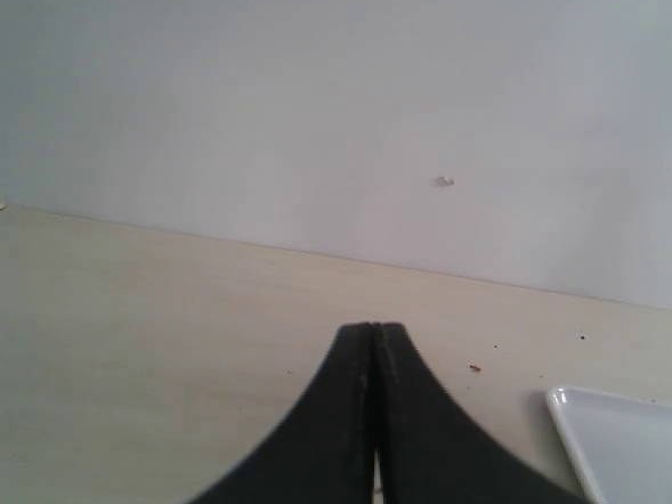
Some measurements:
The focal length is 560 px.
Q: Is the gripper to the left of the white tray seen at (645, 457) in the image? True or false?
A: true
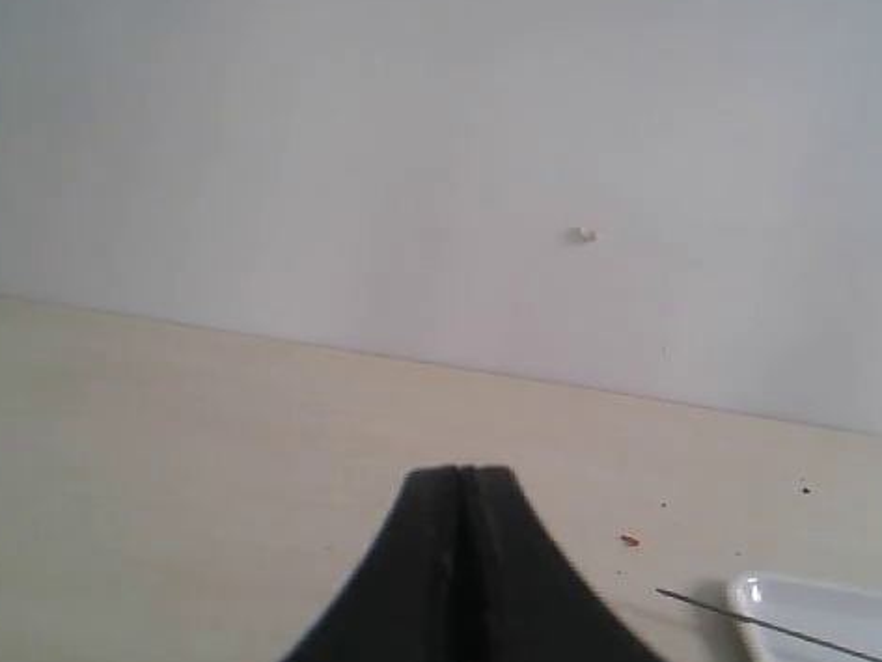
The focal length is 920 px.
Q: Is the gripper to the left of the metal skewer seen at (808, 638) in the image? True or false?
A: true
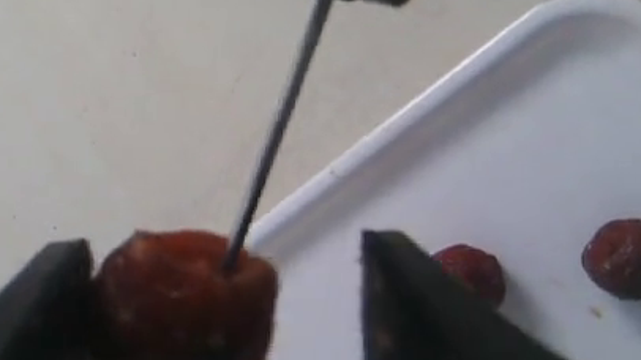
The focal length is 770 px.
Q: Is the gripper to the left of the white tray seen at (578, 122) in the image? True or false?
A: true
